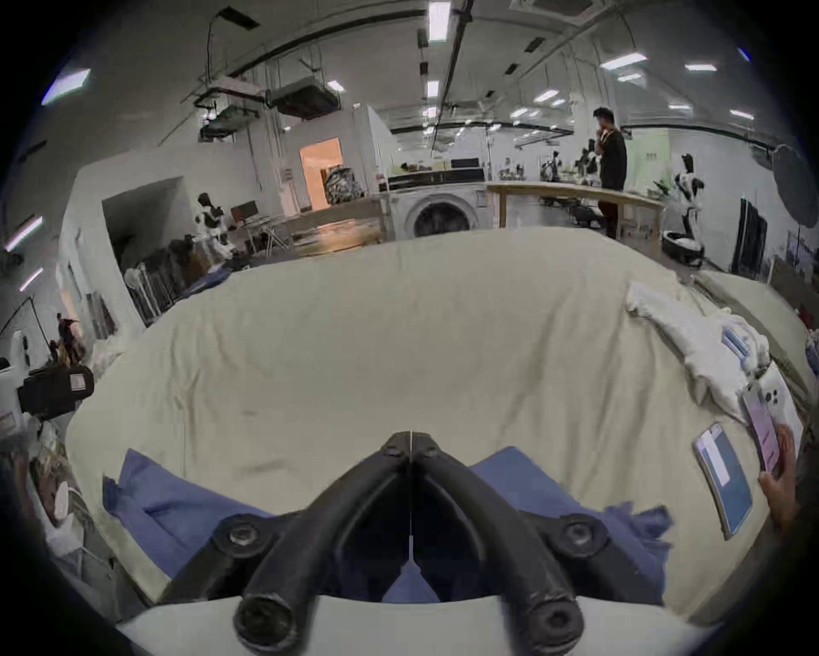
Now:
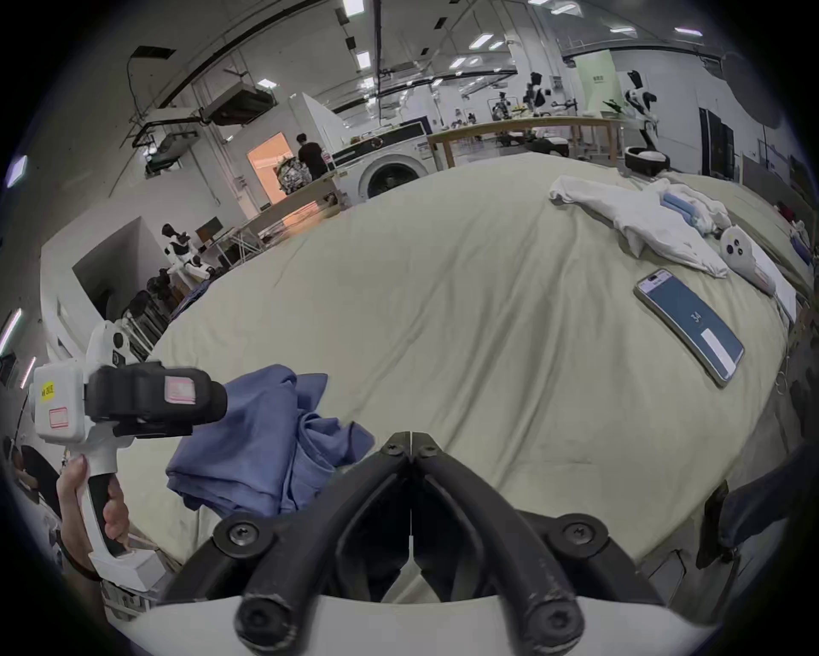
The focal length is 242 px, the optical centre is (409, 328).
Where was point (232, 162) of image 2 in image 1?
[284, 153]
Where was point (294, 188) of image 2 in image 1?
[340, 200]
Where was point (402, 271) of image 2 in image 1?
[473, 364]
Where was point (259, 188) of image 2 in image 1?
[303, 187]
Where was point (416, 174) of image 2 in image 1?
[466, 220]
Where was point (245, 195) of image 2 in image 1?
[288, 189]
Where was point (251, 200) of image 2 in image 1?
[292, 196]
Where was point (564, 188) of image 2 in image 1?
[640, 301]
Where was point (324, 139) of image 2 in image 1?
[377, 156]
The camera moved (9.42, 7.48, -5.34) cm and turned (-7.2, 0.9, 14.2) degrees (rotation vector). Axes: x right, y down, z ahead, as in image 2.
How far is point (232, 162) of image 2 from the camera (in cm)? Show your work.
In image 1: (284, 153)
Lens distortion: too large to triangulate
Depth ≈ 405.7 cm
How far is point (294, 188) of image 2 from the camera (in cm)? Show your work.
In image 1: (340, 200)
Lens distortion: too large to triangulate
Depth ≈ 141.1 cm
